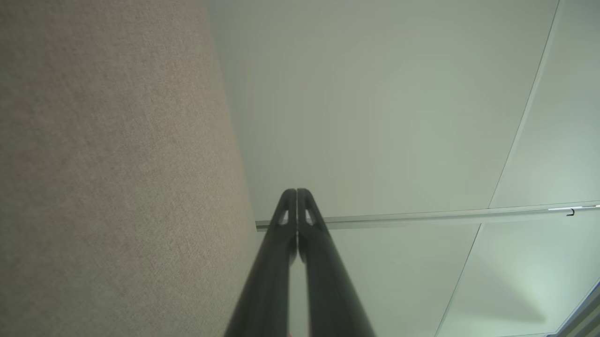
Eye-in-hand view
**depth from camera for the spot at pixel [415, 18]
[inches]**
24

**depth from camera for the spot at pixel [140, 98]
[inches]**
7

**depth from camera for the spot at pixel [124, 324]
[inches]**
7

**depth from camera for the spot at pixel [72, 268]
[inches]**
5

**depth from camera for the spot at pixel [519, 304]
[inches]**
43

